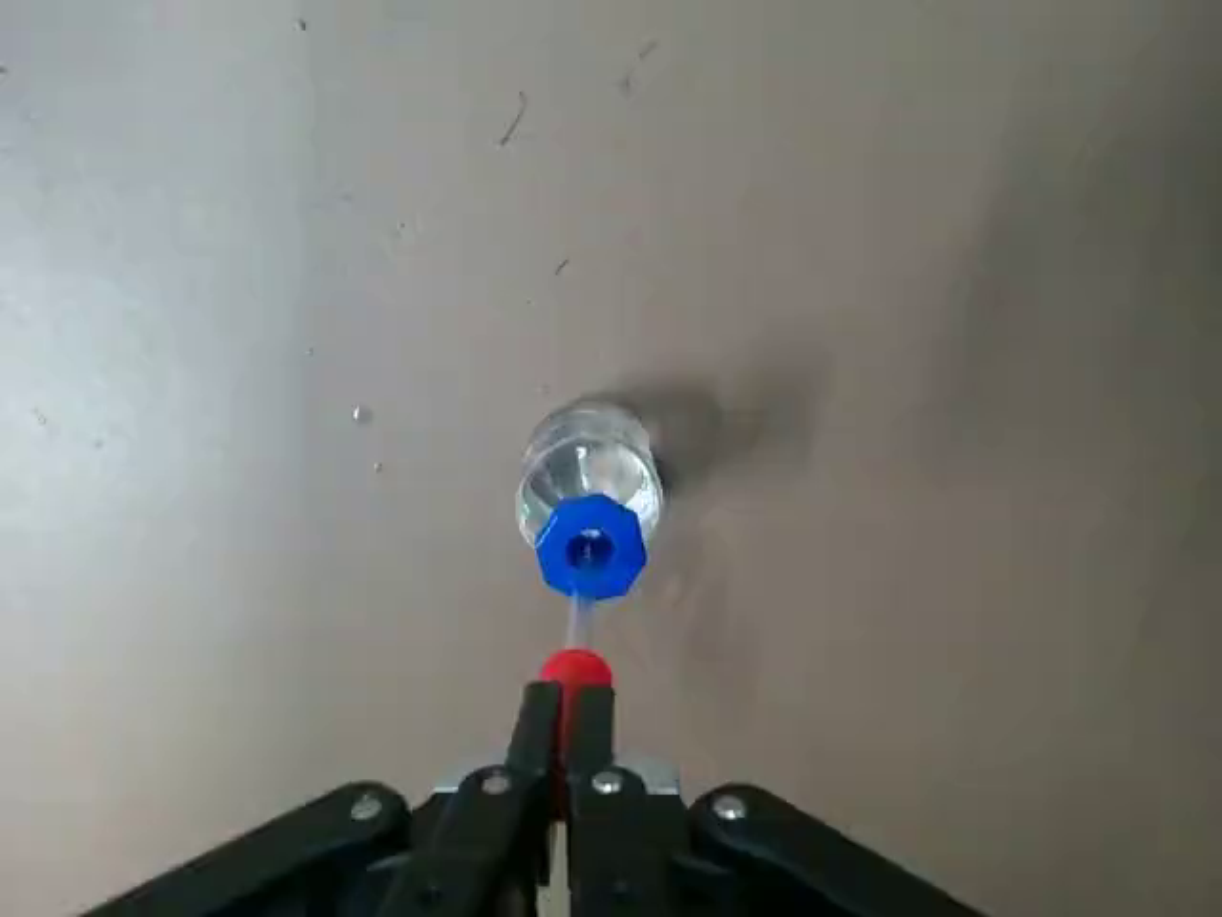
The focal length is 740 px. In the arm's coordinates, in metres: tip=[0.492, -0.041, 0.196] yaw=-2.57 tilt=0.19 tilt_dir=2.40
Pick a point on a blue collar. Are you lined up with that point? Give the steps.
Blue collar: pixel (587, 547)
Spot straight below the gripper: (574, 550)
Gap right in the picture ≈ 0.003 m
Gap up in the picture ≈ -0.002 m
Picture right, in the arm's axes = (cos(yaw), sin(yaw)) = (cos(-2.57), sin(-2.57)) = (-0.841, -0.541)
Picture up, in the arm's axes = (-sin(yaw), cos(yaw)) = (0.541, -0.841)
Move = gap right × picture right + gap up × picture up = 0.003 × (-0.841, -0.541) + (-0.002) × (0.541, -0.841) = (-0.004, 0.000) m
Goal = tip + move = (0.492, -0.041) + (-0.004, 0.000) = (0.488, -0.041) m
Distance to move = √((-0.004)² + 0.000²) = 0.004 m
Lined up (within 0.02 m)? 0.004 < 0.02, so yes
